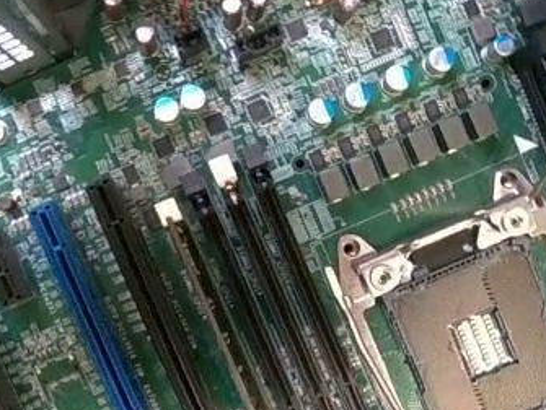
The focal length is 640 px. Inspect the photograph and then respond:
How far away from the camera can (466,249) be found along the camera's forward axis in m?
0.220

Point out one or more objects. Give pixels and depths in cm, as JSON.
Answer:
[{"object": "ram", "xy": [219, 331], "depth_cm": 21.1}, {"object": "empty CPU socket", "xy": [483, 334], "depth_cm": 21.9}]

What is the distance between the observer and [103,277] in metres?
0.211

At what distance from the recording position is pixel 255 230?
211mm

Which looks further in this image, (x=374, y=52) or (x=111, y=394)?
(x=374, y=52)

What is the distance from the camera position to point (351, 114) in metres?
0.220

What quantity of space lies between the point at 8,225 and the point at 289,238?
0.310ft

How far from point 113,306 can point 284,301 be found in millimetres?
58

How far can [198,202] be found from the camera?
20.3cm

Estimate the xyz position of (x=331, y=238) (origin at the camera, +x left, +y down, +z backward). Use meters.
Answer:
(-0.019, 0.012, -0.218)

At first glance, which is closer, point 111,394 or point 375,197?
point 111,394

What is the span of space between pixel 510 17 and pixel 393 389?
0.129 meters

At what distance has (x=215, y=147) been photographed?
0.690 ft

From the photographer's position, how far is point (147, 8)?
217mm

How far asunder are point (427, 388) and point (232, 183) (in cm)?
9.5

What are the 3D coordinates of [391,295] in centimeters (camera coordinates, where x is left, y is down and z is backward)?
(-3.9, 3.0, -21.3)

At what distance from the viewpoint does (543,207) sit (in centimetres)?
22.2
